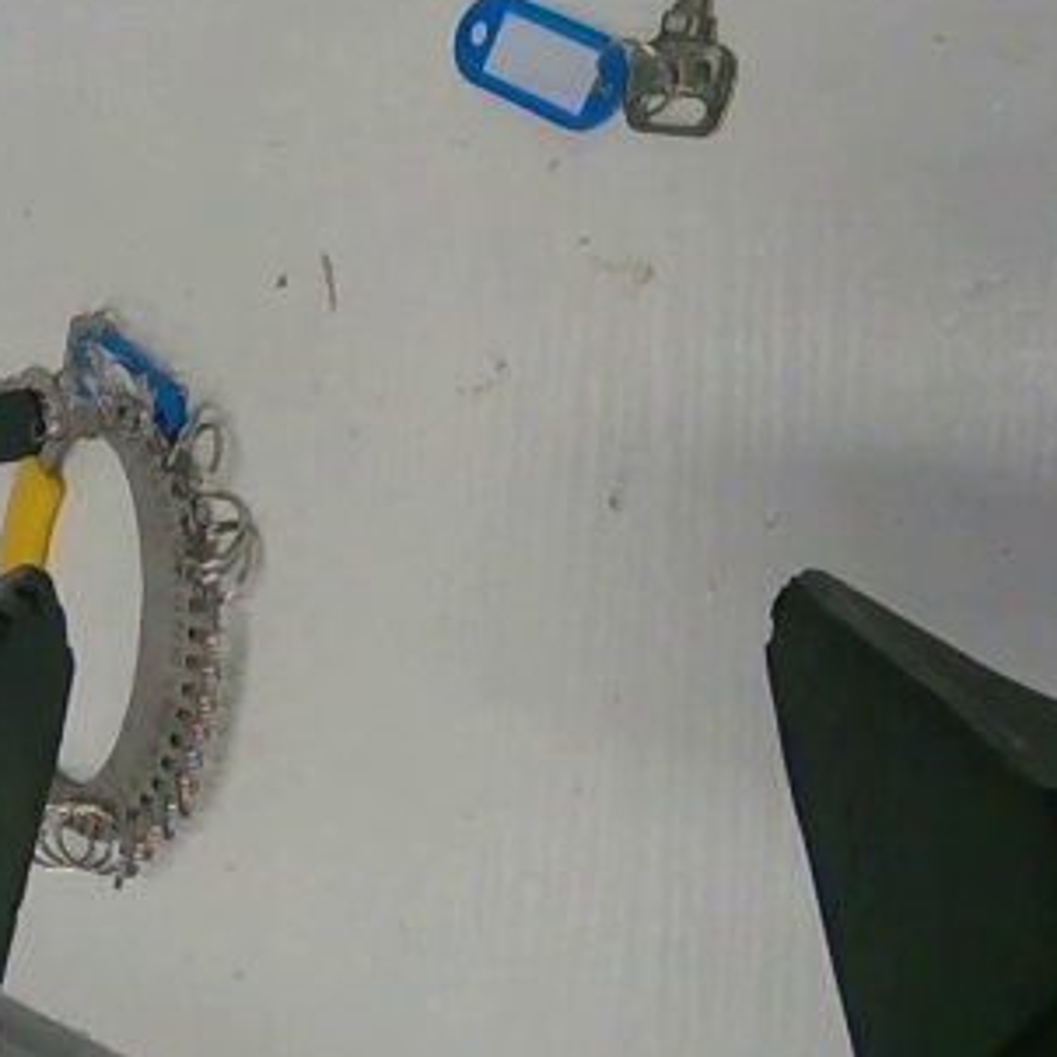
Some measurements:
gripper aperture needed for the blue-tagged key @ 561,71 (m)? Somewhere near 0.021 meters.
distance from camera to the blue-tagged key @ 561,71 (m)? 0.305 meters from the camera.
